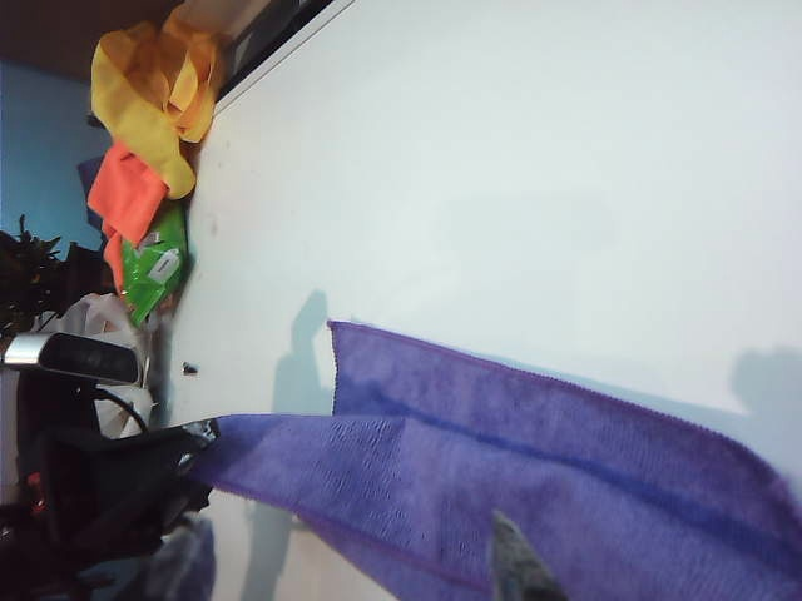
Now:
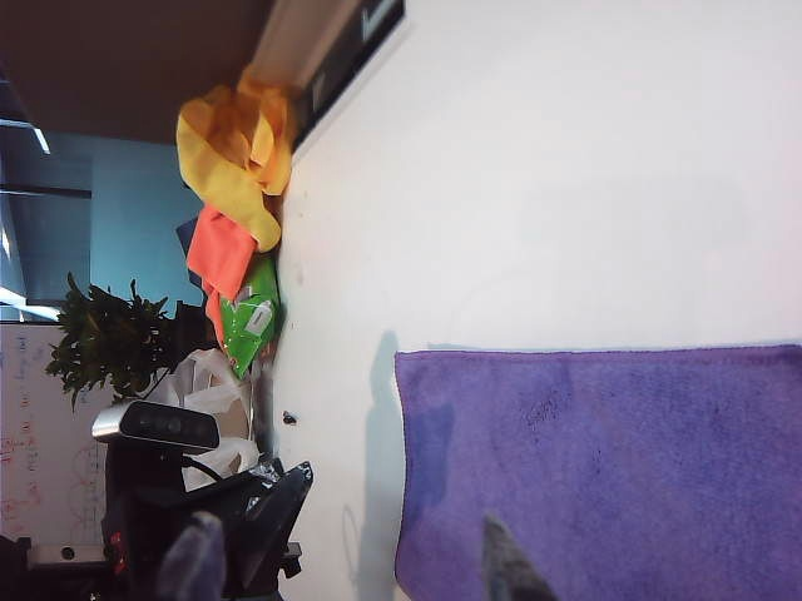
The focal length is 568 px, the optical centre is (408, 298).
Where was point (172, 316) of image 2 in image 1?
[63, 257]
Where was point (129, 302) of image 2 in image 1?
[17, 238]
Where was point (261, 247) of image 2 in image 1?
[172, 193]
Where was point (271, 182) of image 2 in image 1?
[190, 128]
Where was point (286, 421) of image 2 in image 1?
[185, 372]
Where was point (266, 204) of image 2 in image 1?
[181, 151]
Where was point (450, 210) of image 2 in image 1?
[379, 174]
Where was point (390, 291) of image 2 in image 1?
[311, 245]
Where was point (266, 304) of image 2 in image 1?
[173, 252]
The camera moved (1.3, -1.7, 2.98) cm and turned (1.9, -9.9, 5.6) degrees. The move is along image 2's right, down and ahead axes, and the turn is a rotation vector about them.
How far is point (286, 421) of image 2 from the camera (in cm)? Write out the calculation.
Match in image 1: (185, 372)
Lens distortion: small
Without the rotation = (185, 372) rotated by (-1.9, 9.9, -5.6) degrees = (300, 403)
Disparity in y = 403 - 421 = -18 px
Pixels from centre = 403 - 298 = 105 px
Depth = (focal length · move down - pixels from centre · move ahead) / disparity = (568 · (-1.7) - 105 · 2.98) / (-18) = (-965.6 - 312.9) / (-18) = -1278.5 / (-18) = 71.0 cm
